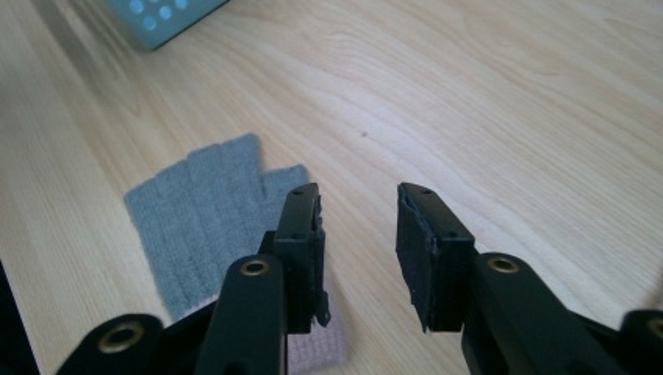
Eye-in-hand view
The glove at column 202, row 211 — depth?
About 20.9 cm
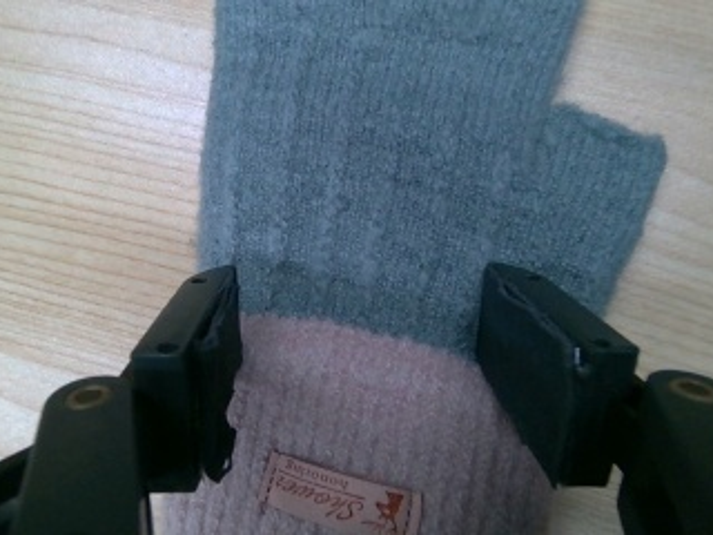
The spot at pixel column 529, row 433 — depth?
About 8.0 cm
